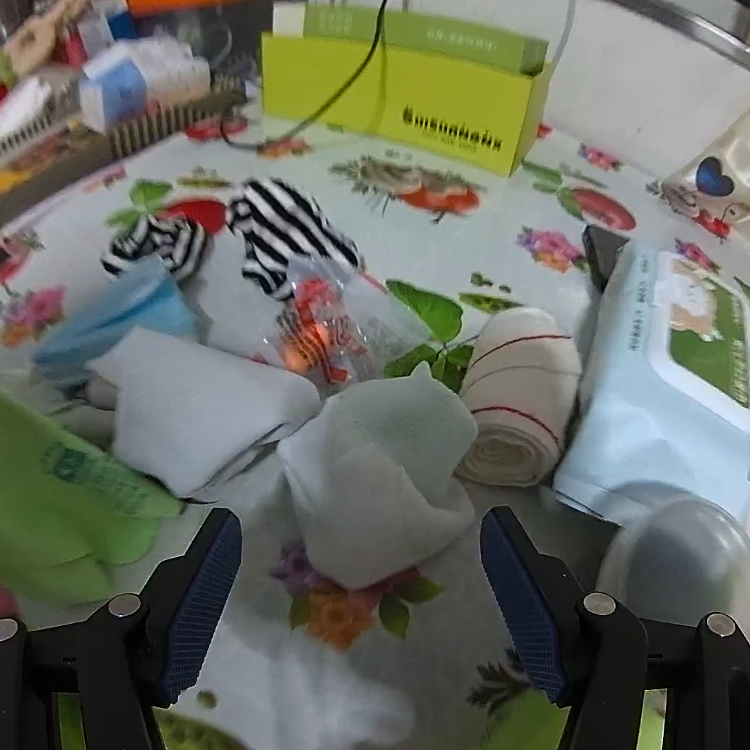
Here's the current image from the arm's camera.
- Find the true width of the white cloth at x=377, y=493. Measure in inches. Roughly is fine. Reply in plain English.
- A gripper closing on the white cloth at x=377, y=493 needs an opening of about 2 in.
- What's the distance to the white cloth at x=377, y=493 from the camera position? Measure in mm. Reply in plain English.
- The white cloth at x=377, y=493 sits 137 mm from the camera.
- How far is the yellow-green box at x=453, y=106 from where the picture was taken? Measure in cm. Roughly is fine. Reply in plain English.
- The estimated depth of the yellow-green box at x=453, y=106 from the camera is 31 cm.
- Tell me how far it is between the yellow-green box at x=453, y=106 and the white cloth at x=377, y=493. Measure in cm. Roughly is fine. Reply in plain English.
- Measured point to point, the yellow-green box at x=453, y=106 and the white cloth at x=377, y=493 are 34 cm apart.
